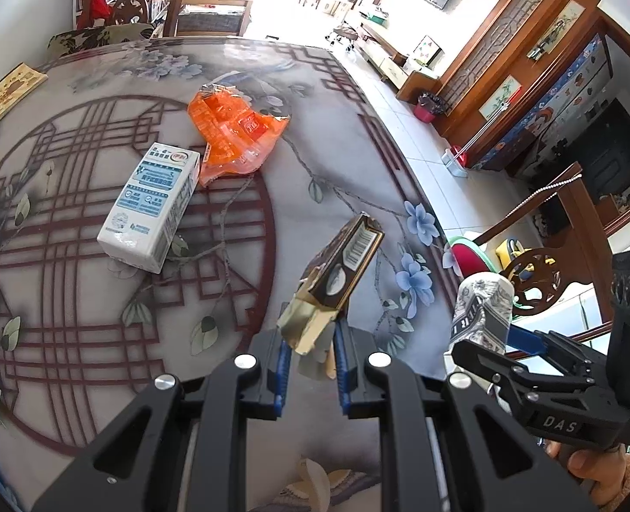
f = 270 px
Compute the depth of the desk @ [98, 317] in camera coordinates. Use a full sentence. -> The z-distance from the camera to the desk @ [98, 317] is 16.0 cm.
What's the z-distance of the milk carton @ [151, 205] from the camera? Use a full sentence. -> Measured from the camera, the milk carton @ [151, 205] is 17.7 cm away.
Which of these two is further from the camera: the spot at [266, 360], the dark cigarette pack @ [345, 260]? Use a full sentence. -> Of the spot at [266, 360] and the dark cigarette pack @ [345, 260], the camera is farther from the dark cigarette pack @ [345, 260].
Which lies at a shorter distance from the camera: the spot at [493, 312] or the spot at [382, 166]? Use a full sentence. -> Of the two, the spot at [493, 312] and the spot at [382, 166], the one nearest the camera is the spot at [493, 312].
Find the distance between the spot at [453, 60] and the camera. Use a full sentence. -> Measured from the camera, the spot at [453, 60] is 174.6 cm away.
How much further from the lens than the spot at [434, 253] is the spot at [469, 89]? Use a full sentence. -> The camera's distance to the spot at [469, 89] is greater than its distance to the spot at [434, 253] by 138.4 cm.
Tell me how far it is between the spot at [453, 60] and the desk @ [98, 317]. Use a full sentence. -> The distance from the spot at [453, 60] to the desk @ [98, 317] is 287.5 cm.
